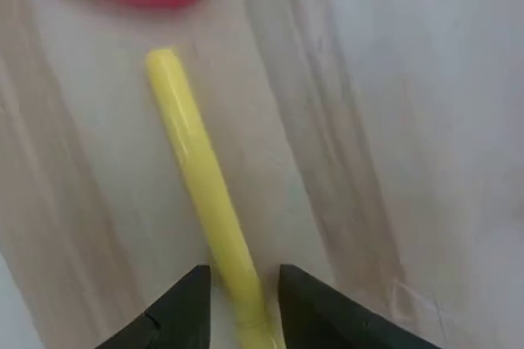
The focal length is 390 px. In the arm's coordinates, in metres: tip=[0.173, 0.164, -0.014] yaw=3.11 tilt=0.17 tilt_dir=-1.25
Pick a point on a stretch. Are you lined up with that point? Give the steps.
Stretch: pixel (237, 283)
Spot straight below the gripper: (245, 280)
Gap right in the picture ≈ -0.003 m
Gap up in the picture ≈ 0.000 m
Picture right, in the arm's axes = (cos(yaw), sin(yaw)) = (cos(3.11), sin(3.11)) = (-1.000, 0.032)
Picture up, in the arm's axes = (-sin(yaw), cos(yaw)) = (-0.032, -1.000)
Move = gap right × picture right + gap up × picture up = -0.003 × (-1.000, 0.032) + 0.000 × (-0.032, -1.000) = (0.003, 0.000) m
Target = tip + move = (0.173, 0.164) + (0.003, 0.000) = (0.176, 0.164) m
Distance to move = √(0.003² + 0.000²) = 0.003 m
Lined up (within 0.02 m)? 0.003 < 0.02, so yes
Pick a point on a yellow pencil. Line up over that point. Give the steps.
Yellow pencil: pixel (197, 155)
Spot straight below the gripper: (245, 280)
Gap right in the picture ≈ -0.014 m
Gap up in the picture ≈ 0.035 m
Picture right, in the arm's axes = (cos(yaw), sin(yaw)) = (cos(3.11), sin(3.11)) = (-1.000, 0.032)
Picture up, in the arm's axes = (-sin(yaw), cos(yaw)) = (-0.032, -1.000)
Move = gap right × picture right + gap up × picture up = -0.014 × (-1.000, 0.032) + 0.035 × (-0.032, -1.000) = (0.013, -0.035) m
Target = tip + move = (0.173, 0.164) + (0.013, -0.035) = (0.186, 0.129) m
Distance to move = √(0.013² + (-0.035)²) = 0.037 m
Already lined up (within 0.02 m)? 0.037 ≥ 0.02, so no
